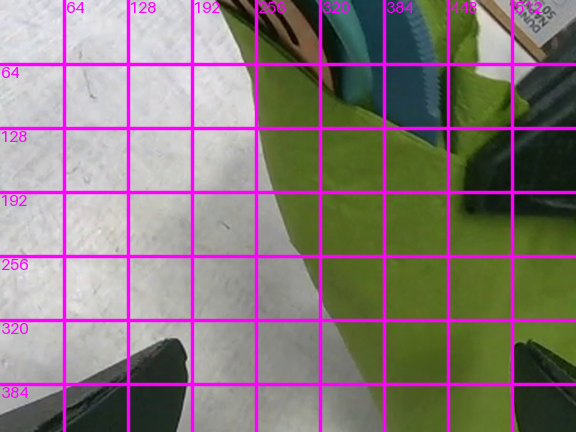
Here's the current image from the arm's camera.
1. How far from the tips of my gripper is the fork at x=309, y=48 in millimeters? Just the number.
72
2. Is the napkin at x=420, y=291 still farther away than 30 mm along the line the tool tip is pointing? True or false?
false
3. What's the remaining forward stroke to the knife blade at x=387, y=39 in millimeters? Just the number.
20
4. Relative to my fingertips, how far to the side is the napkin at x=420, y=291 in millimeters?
17 to the right
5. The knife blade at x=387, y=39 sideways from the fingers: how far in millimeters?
8 to the right
